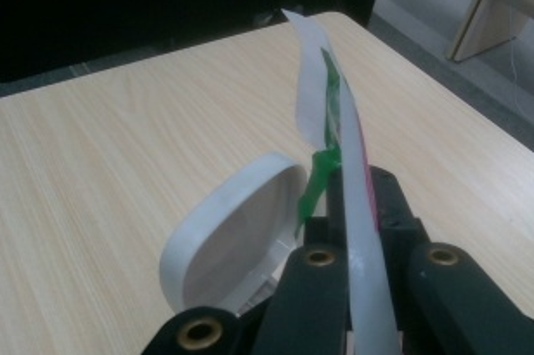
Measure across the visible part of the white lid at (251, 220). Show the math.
True span ~ 7.1 cm
Opposite edges: (172, 307), (301, 167)
Span in pixels = sqrt((301 - 172)**2 + (307 - 167)**2) = 190 px
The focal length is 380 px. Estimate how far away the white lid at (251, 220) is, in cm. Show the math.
Distance from the camera = focal length * true span / span in pixels = 380 * 7.1 / 190 = 14.2 cm
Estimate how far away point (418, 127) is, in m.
0.440
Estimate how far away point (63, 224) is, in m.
0.302
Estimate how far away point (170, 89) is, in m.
0.418
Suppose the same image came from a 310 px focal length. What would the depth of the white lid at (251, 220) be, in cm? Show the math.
Distance from the camera = focal length * true span / span in pixels = 310 * 7.1 / 190 = 11.6 cm
